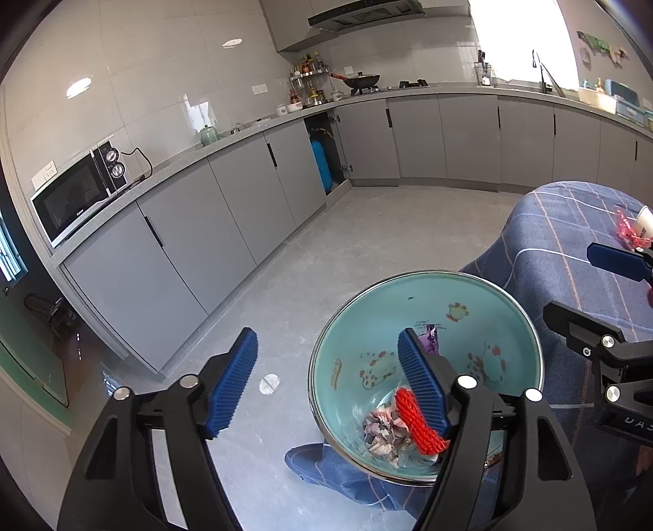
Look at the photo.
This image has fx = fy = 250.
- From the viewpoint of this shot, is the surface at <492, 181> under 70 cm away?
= nope
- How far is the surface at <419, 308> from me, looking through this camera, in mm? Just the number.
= 302
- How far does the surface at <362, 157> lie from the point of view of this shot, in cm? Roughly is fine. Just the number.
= 192
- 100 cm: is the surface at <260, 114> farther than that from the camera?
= yep
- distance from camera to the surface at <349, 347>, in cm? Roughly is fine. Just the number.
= 29
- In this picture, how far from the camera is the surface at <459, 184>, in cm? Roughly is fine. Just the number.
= 165
